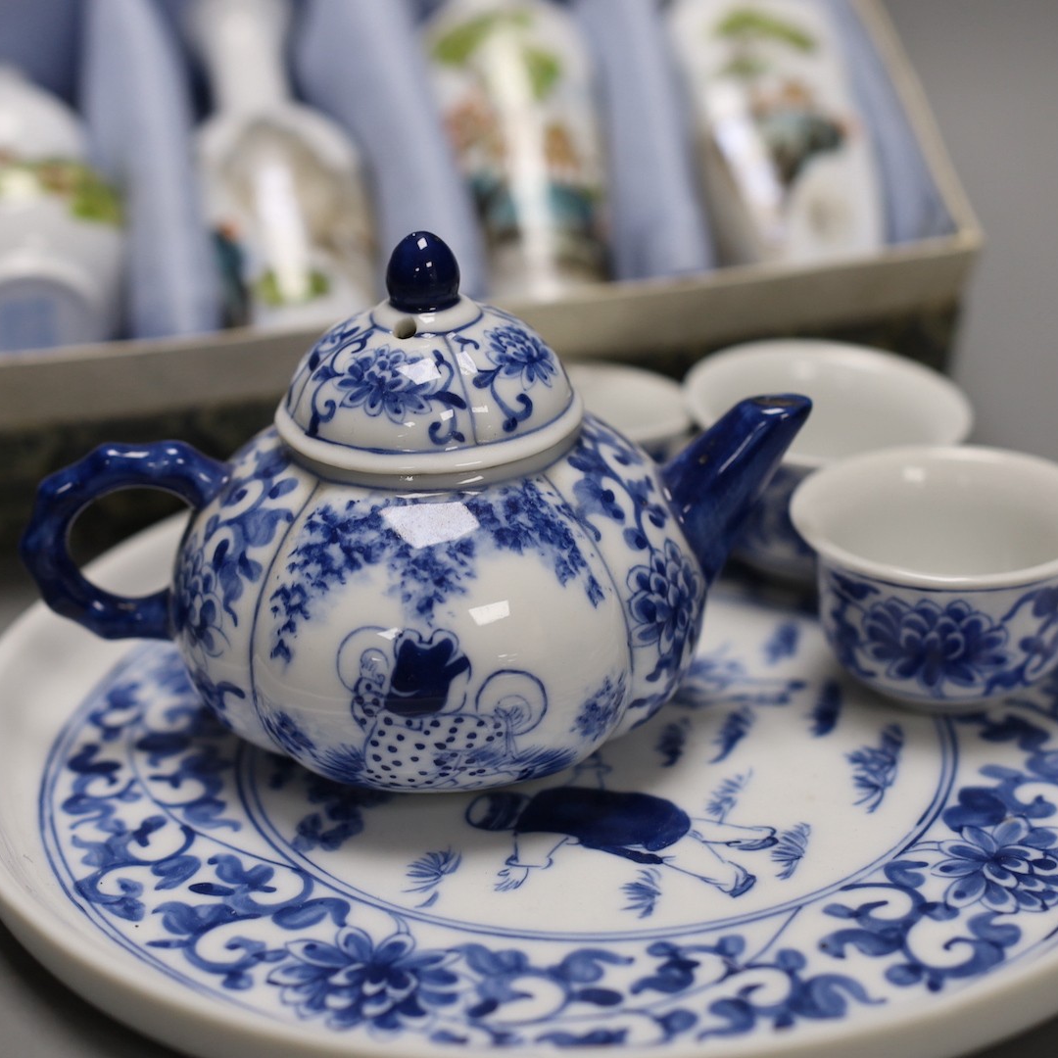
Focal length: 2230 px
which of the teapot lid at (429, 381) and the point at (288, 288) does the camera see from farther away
The point at (288, 288)
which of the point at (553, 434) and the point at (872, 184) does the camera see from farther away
The point at (872, 184)
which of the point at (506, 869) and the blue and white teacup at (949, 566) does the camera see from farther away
The blue and white teacup at (949, 566)
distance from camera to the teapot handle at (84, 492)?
Approx. 0.279 m
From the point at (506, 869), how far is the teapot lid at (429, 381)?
Approx. 0.061 m
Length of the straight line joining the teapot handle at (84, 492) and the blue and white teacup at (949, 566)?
Approx. 0.121 m
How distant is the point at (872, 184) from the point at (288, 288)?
Approx. 0.110 m
